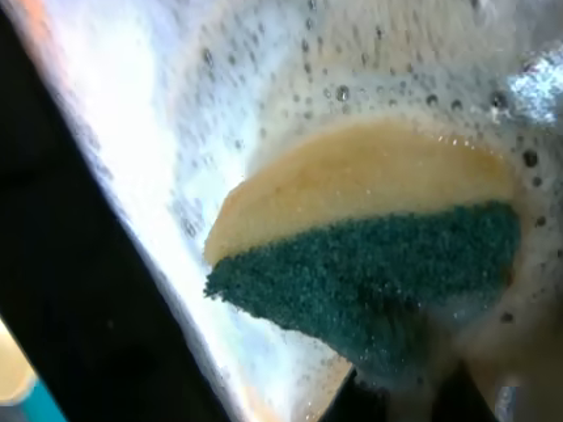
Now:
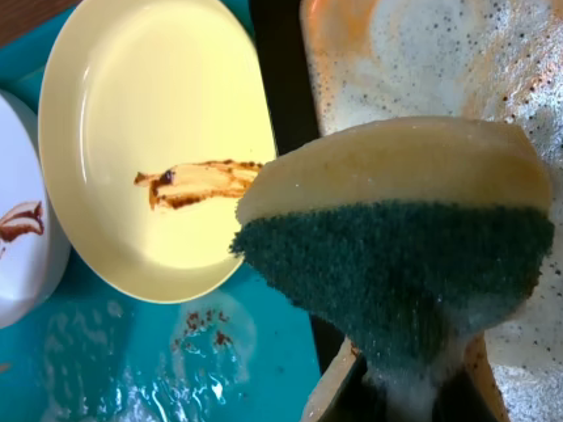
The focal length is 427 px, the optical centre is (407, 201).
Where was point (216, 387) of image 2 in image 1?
out of view
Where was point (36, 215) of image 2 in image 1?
out of view
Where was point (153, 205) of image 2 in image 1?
out of view
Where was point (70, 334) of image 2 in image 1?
out of view
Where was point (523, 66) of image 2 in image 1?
out of view
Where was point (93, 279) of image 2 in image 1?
out of view
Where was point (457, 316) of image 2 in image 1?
on the gripper
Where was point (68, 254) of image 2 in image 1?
out of view
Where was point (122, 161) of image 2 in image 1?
out of view
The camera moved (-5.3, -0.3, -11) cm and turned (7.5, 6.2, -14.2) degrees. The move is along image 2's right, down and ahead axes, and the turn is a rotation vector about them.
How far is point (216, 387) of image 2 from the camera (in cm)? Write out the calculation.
Same point in image 1: out of view, so can't triangulate
Depth ≈ 26.7 cm
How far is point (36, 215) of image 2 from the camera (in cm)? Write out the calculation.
Same point in image 1: out of view, so can't triangulate
Depth ≈ 30.9 cm
